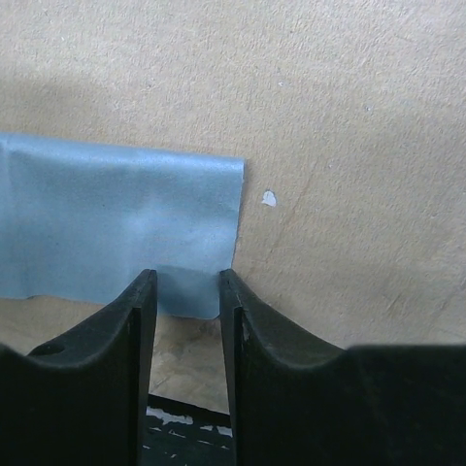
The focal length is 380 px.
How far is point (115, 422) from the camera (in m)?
0.067
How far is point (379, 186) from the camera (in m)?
0.136
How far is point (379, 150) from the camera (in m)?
0.133
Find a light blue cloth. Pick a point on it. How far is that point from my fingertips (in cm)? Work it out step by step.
Where the fingertips would meet: at (188, 278), depth ≈ 15.0 cm
Light blue cloth: at (64, 218), depth ≈ 15.5 cm
Forward = object depth - fingertip depth = 15.5 - 15.0 = 0.5 cm
Right of the fingertips ≈ -5.0 cm
Down from the fingertips ≈ -2.4 cm
Total distance = √(forward² + right² + down²) = √(0.5² + (-5.0)² + (-2.4)²) = 5.6 cm
